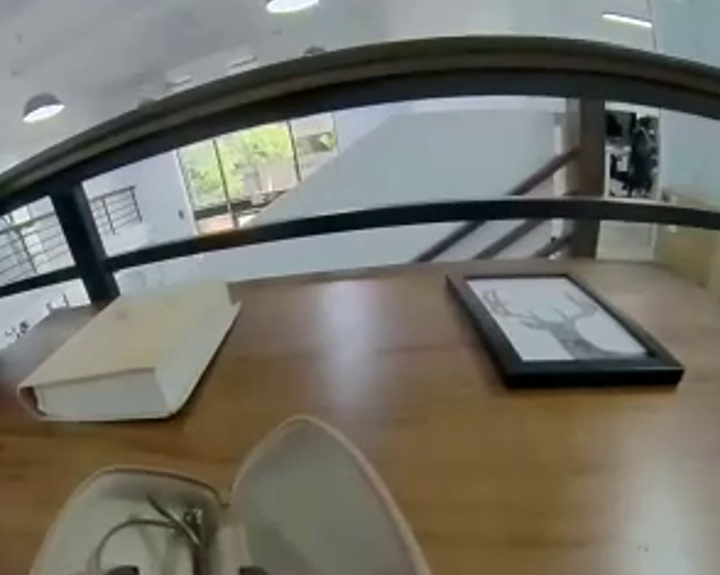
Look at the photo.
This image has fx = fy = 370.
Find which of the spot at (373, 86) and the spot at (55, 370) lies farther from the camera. My answer is the spot at (373, 86).
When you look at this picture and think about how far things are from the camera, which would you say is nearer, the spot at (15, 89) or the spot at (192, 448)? The spot at (192, 448), it seems.
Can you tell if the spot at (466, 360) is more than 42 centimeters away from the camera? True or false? false
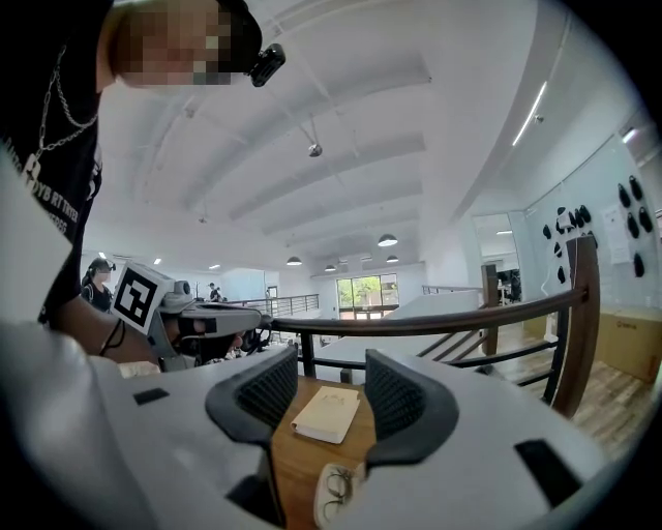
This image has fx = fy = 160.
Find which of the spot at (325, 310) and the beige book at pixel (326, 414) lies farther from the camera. My answer is the spot at (325, 310).
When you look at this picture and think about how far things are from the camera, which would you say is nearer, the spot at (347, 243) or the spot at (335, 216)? The spot at (335, 216), it seems.
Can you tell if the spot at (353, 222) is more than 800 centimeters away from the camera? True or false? false
